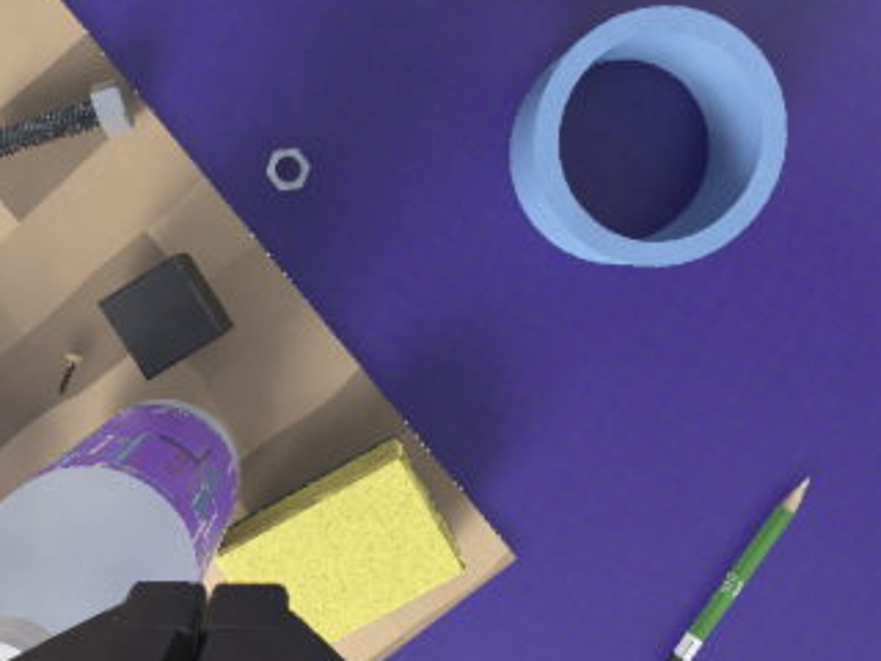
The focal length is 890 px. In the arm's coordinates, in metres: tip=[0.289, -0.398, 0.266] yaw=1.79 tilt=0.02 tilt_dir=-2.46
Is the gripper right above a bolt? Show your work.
Bolt: at (64, 122)
Where the gripper would land: (300, 371)
Gap right in the image ≈ -0.096 m
Gap up in the image ≈ 0.102 m
Image right, in the arm's axes = (cos(yaw), sin(yaw)) = (cos(1.79), sin(1.79)) = (-0.217, 0.976)
Image up, in the arm's axes = (-sin(yaw), cos(yaw)) = (-0.976, -0.217)
Move = gap right × image right + gap up × image up = -0.096 × (-0.217, 0.976) + 0.102 × (-0.976, -0.217) = (-0.079, -0.116) m
Goal = tip + move = (0.289, -0.398) + (-0.079, -0.116) = (0.210, -0.514) m
Distance to move = √((-0.079)² + (-0.116)²) = 0.140 m
Lined up (within 0.02 m)? 0.140 ≥ 0.02, so no
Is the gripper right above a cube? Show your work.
Cube: at (166, 315)
Where the gripper would land: (300, 371)
Gap right in the image ≈ -0.051 m
Gap up in the image ≈ 0.027 m
Image right, in the arm's axes = (cos(yaw), sin(yaw)) = (cos(1.79), sin(1.79)) = (-0.217, 0.976)
Image up, in the arm's axes = (-sin(yaw), cos(yaw)) = (-0.976, -0.217)
Move = gap right × image right + gap up × image up = -0.051 × (-0.217, 0.976) + 0.027 × (-0.976, -0.217) = (-0.015, -0.056) m
Goal = tip + move = (0.289, -0.398) + (-0.015, -0.056) = (0.274, -0.454) m
Distance to move = √((-0.015)² + (-0.056)²) = 0.058 m
Lined up (within 0.02 m)? 0.058 ≥ 0.02, so no
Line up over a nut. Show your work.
Nut: at (273, 169)
Where the gripper would land: (300, 371)
Gap right in the image ≈ -0.013 m
Gap up in the image ≈ 0.086 m
Image right, in the arm's axes = (cos(yaw), sin(yaw)) = (cos(1.79), sin(1.79)) = (-0.217, 0.976)
Image up, in the arm's axes = (-sin(yaw), cos(yaw)) = (-0.976, -0.217)
Move = gap right × image right + gap up × image up = -0.013 × (-0.217, 0.976) + 0.086 × (-0.976, -0.217) = (-0.081, -0.031) m
Goal = tip + move = (0.289, -0.398) + (-0.081, -0.031) = (0.208, -0.429) m
Distance to move = √((-0.081)² + (-0.031)²) = 0.087 m
Already lined up (within 0.02 m)? 0.087 ≥ 0.02, so no
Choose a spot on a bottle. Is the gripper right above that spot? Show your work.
Bottle: at (89, 535)
Where the gripper would land: (300, 371)
Gap right in the image ≈ -0.049 m
Gap up in the image ≈ -0.023 m
Image right, in the arm's axes = (cos(yaw), sin(yaw)) = (cos(1.79), sin(1.79)) = (-0.217, 0.976)
Image up, in the arm's axes = (-sin(yaw), cos(yaw)) = (-0.976, -0.217)
Move = gap right × image right + gap up × image up = -0.049 × (-0.217, 0.976) + (-0.023) × (-0.976, -0.217) = (0.033, -0.043) m
Goal = tip + move = (0.289, -0.398) + (0.033, -0.043) = (0.322, -0.441) m
Distance to move = √(0.033² + (-0.043)²) = 0.054 m
Lined up (within 0.02 m)? 0.054 ≥ 0.02, so no
